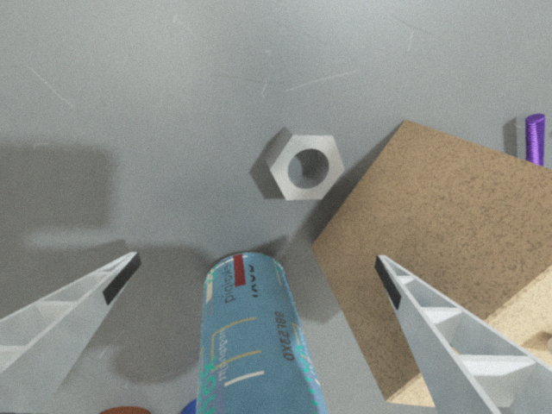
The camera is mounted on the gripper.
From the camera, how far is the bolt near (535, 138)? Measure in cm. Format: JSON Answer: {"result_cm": 14.5}
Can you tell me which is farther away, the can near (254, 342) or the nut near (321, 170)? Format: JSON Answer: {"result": "nut"}
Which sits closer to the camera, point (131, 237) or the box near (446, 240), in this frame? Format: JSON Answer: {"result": "box near (446, 240)"}
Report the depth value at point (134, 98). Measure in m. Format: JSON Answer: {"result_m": 0.110}
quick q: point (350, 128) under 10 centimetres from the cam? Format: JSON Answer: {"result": false}
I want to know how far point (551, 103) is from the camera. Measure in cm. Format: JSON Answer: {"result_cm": 15.0}
